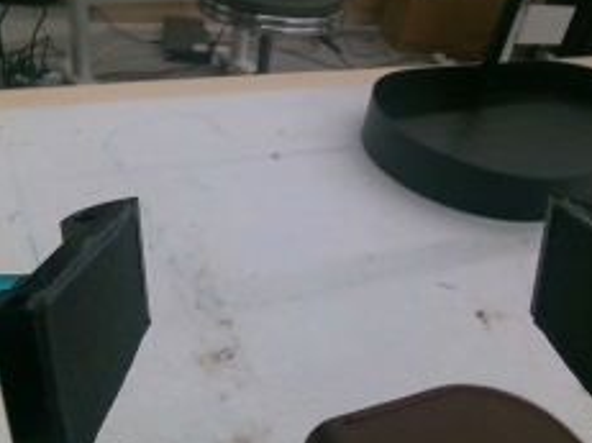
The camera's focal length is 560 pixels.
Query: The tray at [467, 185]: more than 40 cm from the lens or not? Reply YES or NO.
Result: NO
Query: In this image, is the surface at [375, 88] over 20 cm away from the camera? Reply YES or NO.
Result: YES
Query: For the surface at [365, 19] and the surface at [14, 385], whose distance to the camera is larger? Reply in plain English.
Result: The surface at [365, 19] is deeper.
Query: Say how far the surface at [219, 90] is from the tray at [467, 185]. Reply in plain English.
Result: roughly 19.9 cm
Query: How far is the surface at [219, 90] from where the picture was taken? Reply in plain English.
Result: It's roughly 41.3 cm from the lens.
